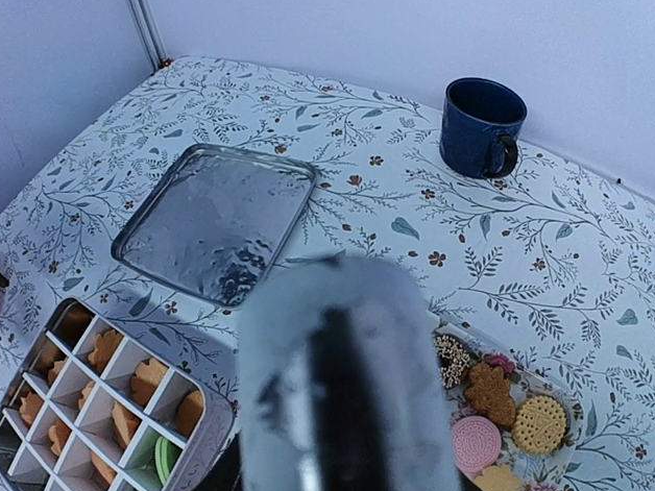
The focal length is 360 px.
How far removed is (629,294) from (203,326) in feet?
1.40

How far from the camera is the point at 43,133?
0.49 metres

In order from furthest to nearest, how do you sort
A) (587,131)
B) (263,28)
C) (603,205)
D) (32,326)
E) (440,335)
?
1. (263,28)
2. (587,131)
3. (603,205)
4. (32,326)
5. (440,335)

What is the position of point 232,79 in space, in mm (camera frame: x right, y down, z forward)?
(-159, -277, 535)

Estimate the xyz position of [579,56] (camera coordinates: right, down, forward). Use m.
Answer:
(0.295, -0.220, 0.302)

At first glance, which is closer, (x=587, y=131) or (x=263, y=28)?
(x=587, y=131)

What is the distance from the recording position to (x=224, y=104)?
492mm

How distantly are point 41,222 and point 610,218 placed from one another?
749mm

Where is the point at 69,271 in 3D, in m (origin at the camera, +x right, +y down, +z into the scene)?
(-0.302, 0.031, 0.340)

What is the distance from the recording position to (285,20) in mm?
470

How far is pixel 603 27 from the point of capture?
0.26 m

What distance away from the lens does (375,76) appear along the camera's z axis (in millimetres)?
480

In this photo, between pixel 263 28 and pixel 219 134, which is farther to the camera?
pixel 263 28

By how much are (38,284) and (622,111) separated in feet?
2.47

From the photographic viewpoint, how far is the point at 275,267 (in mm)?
327

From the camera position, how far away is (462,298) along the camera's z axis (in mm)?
296

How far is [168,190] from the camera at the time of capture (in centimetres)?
39.5

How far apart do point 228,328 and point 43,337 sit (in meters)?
0.18

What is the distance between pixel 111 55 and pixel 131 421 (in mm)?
681

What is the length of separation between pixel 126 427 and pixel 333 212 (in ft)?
0.90

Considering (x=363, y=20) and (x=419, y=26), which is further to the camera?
(x=363, y=20)

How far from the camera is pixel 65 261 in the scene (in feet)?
1.15

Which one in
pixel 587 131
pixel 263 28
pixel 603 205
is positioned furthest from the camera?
pixel 263 28
